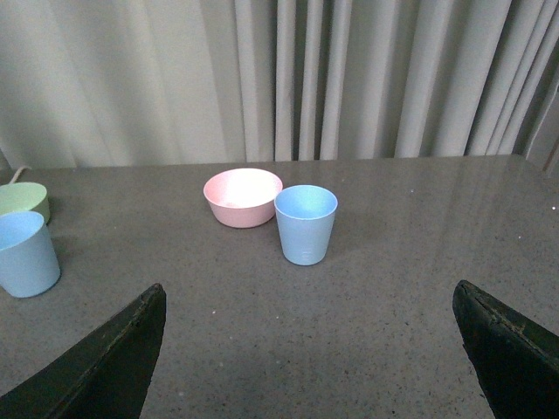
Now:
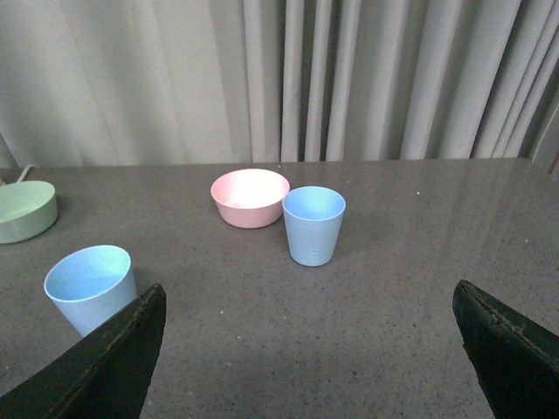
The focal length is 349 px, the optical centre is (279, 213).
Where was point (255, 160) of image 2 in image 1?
[249, 159]
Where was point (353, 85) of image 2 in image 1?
[346, 83]
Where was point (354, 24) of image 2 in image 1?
[346, 22]
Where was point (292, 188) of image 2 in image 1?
[284, 187]
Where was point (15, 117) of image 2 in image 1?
[7, 119]
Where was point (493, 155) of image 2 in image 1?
[487, 152]
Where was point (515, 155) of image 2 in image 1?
[509, 152]
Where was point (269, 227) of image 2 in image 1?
[262, 226]
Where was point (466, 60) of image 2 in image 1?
[459, 58]
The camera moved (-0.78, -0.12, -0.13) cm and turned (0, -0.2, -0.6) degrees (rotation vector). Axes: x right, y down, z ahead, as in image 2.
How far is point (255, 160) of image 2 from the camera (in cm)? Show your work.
Same point in image 1: (249, 159)
Lens distortion: small
With the camera's turn undone = (249, 159) rotated by (0, 0.2, 0.6) degrees = (251, 159)
Parallax in x = 251 - 255 = -4 px, too small to triangulate
Estimated depth ≈ 70.7 cm
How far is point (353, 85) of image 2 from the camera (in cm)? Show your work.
Same point in image 1: (346, 83)
Lens distortion: small
With the camera's turn undone = (346, 83) rotated by (0, 0.2, 0.6) degrees = (349, 84)
Parallax in x = 349 - 353 = -4 px, too small to triangulate
Estimated depth ≈ 62.7 cm
